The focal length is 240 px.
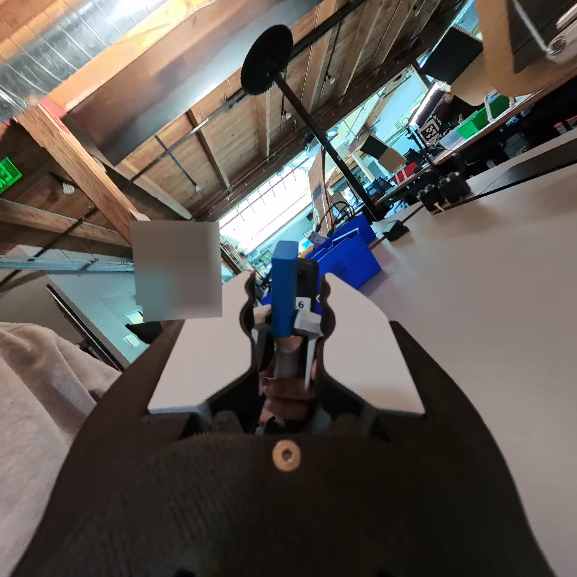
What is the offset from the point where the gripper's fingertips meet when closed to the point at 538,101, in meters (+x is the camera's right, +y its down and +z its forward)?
(1.351, -1.003, 1.159)

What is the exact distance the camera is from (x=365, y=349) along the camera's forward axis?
81mm

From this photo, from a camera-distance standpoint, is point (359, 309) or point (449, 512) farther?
point (359, 309)

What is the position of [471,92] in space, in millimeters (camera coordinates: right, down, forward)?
(1173, -1256, 1550)

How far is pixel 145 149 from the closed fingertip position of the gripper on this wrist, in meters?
4.464

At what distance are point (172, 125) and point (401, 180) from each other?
3.244m

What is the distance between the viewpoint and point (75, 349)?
1.235 feet

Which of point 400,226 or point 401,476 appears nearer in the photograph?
point 401,476

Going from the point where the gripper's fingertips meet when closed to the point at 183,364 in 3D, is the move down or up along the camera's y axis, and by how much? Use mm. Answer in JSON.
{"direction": "down", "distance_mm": 30}

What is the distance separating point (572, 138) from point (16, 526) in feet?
2.785

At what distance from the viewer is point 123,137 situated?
6.506 feet

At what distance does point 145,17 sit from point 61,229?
9.864 ft

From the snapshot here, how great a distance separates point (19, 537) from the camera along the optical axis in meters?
0.188

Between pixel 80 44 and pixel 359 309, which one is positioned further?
pixel 80 44

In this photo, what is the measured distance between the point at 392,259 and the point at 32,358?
627mm

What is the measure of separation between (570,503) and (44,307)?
190.25 inches

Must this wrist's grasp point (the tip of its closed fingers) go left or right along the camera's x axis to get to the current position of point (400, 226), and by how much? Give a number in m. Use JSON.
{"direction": "right", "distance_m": 0.301}

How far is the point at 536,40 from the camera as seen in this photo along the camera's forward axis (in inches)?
8.35

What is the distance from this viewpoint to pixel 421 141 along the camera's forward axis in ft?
8.388

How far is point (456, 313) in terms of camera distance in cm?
23.9

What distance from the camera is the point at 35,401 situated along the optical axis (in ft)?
0.889

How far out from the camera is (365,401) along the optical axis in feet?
0.215

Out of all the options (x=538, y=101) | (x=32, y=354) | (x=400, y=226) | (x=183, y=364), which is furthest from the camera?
(x=538, y=101)

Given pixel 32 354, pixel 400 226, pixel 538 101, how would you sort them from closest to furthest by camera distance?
pixel 32 354 → pixel 400 226 → pixel 538 101

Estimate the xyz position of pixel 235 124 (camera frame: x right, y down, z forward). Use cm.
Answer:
(-97.9, -303.2, 447.0)

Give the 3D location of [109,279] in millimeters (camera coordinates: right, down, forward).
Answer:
(-3466, -184, 4696)

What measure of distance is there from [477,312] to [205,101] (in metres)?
4.361
